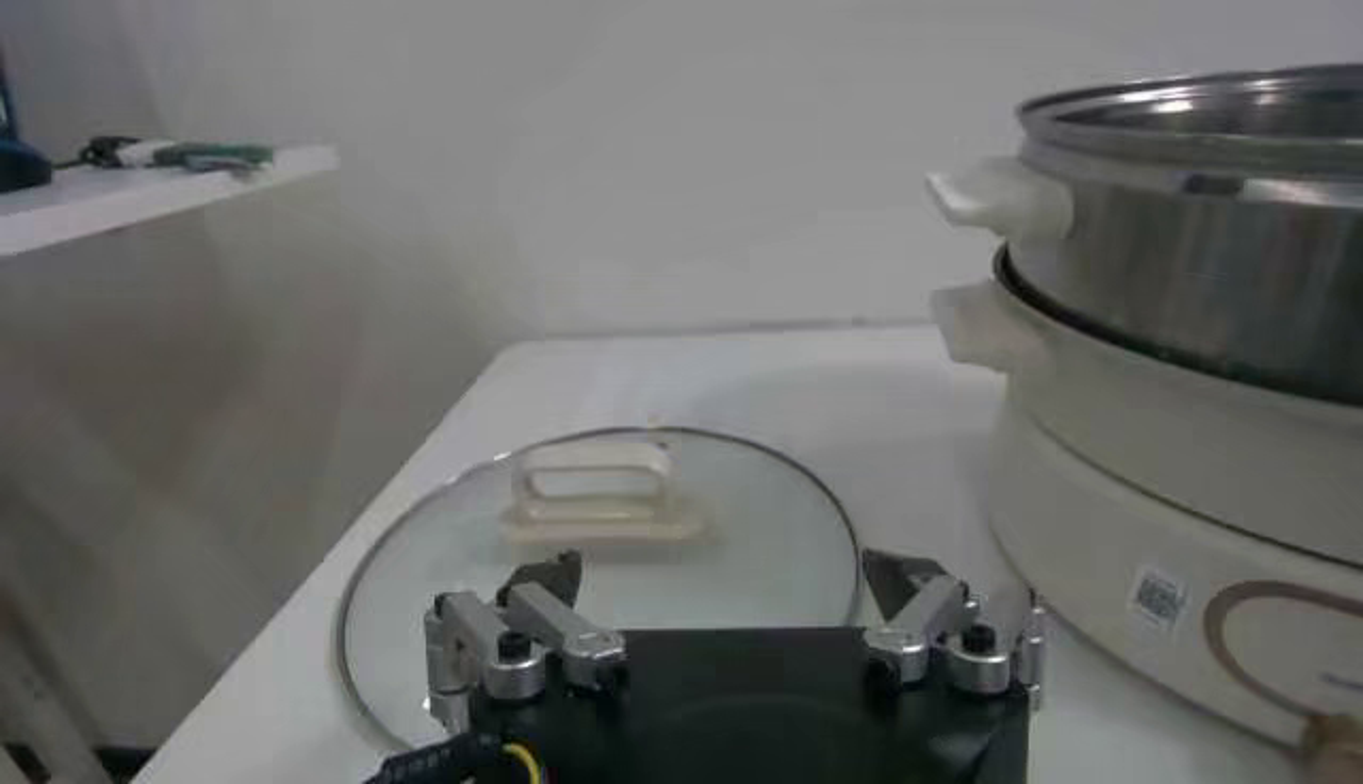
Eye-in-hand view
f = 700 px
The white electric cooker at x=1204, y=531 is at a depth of 247 millimeters.
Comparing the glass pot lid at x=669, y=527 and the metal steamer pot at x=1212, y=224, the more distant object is the glass pot lid.
